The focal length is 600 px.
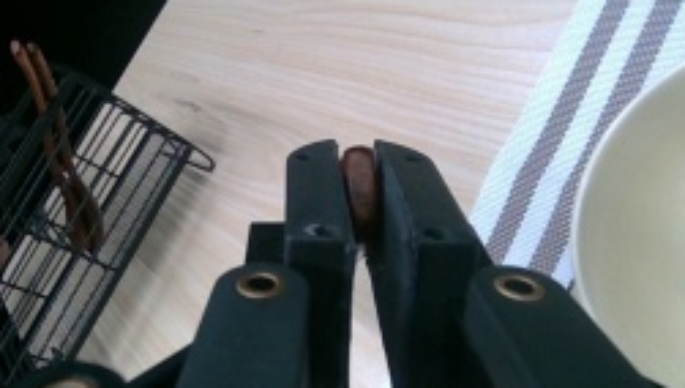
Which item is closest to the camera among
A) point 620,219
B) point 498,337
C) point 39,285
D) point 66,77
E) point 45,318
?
point 498,337

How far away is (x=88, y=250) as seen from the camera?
0.435 m

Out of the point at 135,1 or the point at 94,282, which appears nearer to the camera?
the point at 94,282

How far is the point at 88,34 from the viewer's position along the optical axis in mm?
1119

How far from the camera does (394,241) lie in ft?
0.292

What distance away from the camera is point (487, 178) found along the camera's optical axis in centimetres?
29.5

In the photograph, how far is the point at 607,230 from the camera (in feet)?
0.623

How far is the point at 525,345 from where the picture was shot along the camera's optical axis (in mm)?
62

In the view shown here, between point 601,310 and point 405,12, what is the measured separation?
0.259 m

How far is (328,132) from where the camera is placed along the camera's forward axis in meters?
0.383

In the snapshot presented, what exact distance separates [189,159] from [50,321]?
0.639 feet

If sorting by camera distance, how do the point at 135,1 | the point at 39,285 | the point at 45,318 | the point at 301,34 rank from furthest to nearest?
the point at 135,1
the point at 39,285
the point at 45,318
the point at 301,34

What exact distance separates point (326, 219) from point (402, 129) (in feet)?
0.877

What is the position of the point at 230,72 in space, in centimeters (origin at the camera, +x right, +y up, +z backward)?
(-9.6, 10.4, -49.7)

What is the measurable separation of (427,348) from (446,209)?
0.062ft

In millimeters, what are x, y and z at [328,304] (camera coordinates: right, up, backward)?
(-2, -14, -79)

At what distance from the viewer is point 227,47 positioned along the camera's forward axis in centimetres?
51.8

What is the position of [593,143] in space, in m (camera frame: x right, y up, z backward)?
(0.109, 0.023, -0.268)

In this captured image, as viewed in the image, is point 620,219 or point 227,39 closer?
point 620,219

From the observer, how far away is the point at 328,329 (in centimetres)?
8.0

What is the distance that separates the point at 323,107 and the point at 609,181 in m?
0.234

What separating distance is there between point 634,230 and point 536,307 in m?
0.146

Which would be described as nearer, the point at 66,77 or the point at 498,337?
the point at 498,337
